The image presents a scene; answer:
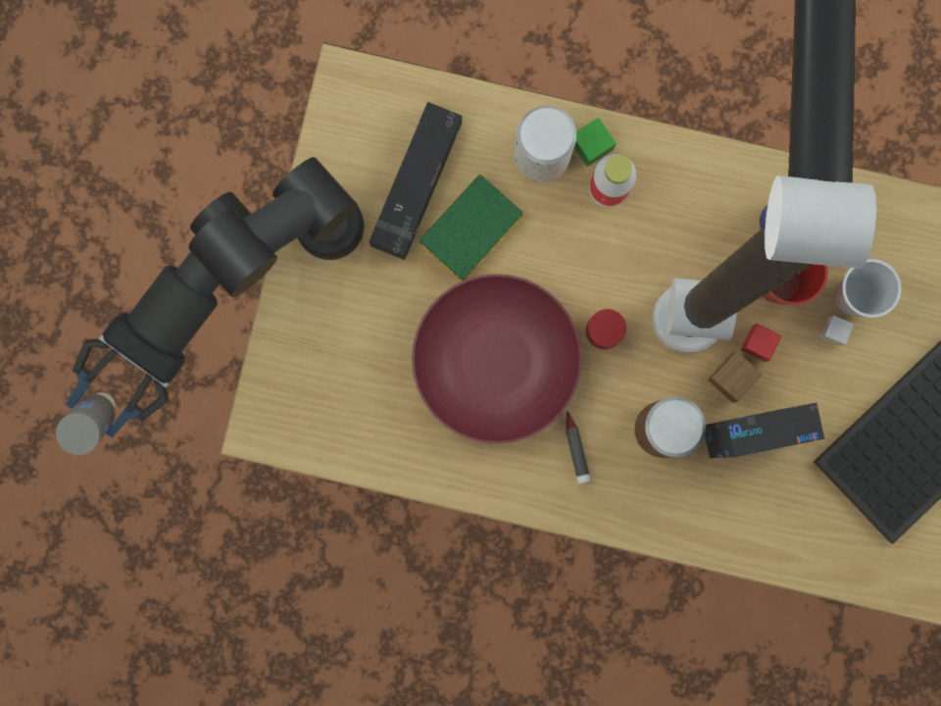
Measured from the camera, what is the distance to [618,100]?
281.3 centimetres

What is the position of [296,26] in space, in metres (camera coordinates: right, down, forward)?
(-0.310, -0.580, 2.822)

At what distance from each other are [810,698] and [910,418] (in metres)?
1.046

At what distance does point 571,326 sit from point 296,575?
1110 millimetres

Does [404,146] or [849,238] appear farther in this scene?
[404,146]

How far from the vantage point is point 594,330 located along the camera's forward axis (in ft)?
5.966

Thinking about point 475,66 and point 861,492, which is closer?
point 861,492

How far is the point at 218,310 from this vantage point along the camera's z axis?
2785 millimetres

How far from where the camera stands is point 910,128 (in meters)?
2.810

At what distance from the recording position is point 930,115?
9.227ft

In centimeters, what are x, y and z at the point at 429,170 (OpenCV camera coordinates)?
(-4.7, -21.1, 183.3)

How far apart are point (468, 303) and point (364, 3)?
1149 mm

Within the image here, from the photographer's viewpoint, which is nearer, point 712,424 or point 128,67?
point 712,424

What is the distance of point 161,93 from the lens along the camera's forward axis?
2.813 m

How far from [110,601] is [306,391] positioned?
1067 mm

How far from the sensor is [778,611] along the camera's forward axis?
2749 mm

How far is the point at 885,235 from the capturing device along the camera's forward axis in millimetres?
1867

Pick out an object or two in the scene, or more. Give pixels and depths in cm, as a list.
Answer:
- bottle (612, 180): 174.9 cm
- cylinder (606, 328): 181.8 cm
